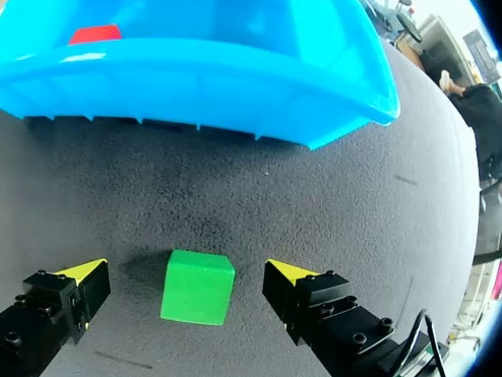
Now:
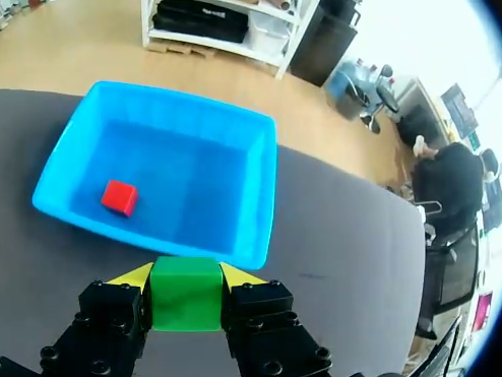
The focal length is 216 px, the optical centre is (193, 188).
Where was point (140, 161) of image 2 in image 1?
[130, 19]
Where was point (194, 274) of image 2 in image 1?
moved
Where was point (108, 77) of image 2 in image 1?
hidden
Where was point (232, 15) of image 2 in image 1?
out of view
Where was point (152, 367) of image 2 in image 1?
[174, 355]
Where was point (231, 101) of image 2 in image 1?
hidden
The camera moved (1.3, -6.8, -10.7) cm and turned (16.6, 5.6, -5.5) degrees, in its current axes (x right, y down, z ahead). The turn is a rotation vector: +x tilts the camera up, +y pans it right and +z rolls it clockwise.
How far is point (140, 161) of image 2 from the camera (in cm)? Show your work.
Match in image 1: (130, 19)
Lens distortion: too large to triangulate
Depth by eye ~ 27.0 cm
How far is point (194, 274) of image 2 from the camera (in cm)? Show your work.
Match in image 1: it moved, so can't triangulate
Depth by eye ~ 9.2 cm
